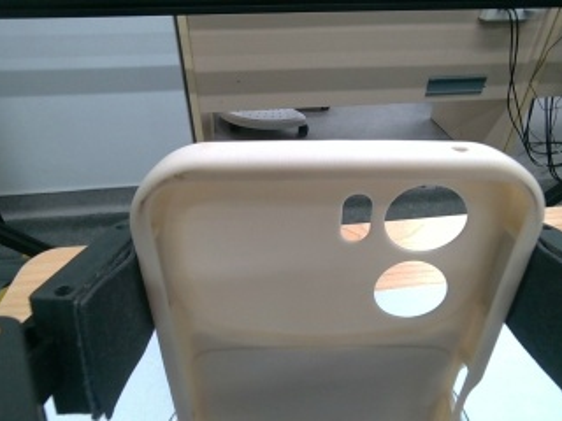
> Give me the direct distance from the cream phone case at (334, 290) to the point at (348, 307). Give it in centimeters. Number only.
0.7
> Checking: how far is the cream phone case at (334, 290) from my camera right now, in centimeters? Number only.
8.5
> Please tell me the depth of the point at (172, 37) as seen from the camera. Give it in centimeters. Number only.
109.6
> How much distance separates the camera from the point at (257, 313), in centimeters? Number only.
8.8
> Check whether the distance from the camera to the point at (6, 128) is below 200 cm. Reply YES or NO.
YES
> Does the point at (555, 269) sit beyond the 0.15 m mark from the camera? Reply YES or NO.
NO
